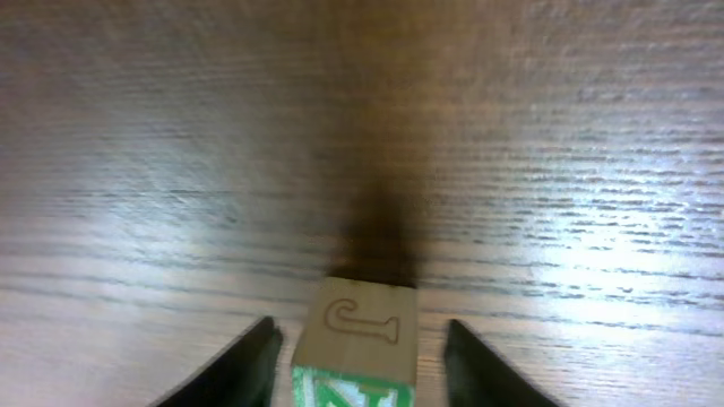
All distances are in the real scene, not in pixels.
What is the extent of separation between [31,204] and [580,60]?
6.06 inches

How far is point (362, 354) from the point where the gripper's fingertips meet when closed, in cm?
1.1

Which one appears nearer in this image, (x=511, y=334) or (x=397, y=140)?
(x=397, y=140)

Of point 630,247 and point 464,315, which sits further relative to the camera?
point 464,315

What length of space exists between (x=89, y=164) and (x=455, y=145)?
0.099 m

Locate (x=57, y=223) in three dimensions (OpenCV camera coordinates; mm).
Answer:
(-96, 7, 116)

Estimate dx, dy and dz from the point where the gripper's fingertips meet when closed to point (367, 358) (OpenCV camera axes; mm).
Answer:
(2, 1, -11)

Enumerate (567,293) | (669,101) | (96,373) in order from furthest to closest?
(96,373) → (567,293) → (669,101)

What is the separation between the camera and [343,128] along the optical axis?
0.280 ft

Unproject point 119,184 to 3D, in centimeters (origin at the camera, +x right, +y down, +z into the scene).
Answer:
(-6.8, -0.5, 10.4)

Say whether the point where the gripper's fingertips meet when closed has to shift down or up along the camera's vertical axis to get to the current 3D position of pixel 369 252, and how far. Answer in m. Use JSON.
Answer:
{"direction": "up", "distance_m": 0.021}

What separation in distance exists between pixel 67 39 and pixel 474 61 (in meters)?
0.091

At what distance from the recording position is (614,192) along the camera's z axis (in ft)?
0.276

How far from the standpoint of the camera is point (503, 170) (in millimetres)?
85

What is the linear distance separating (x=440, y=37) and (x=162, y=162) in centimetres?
7.7

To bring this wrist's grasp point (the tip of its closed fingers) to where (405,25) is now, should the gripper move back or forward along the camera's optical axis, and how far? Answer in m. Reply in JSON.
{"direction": "back", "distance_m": 0.023}

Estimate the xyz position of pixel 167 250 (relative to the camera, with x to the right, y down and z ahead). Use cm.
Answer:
(-6.0, 1.5, 11.5)

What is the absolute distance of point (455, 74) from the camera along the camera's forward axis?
0.249 feet

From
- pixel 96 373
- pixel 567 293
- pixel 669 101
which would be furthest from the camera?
pixel 96 373

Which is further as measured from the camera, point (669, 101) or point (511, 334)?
point (511, 334)

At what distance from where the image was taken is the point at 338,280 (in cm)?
10.3

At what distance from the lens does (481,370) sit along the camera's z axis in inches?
2.61

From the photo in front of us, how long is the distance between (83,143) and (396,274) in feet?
0.306

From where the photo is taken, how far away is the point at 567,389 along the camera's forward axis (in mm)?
123

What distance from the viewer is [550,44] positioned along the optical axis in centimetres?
7.0

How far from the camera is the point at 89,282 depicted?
12.9 cm

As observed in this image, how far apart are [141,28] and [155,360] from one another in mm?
131
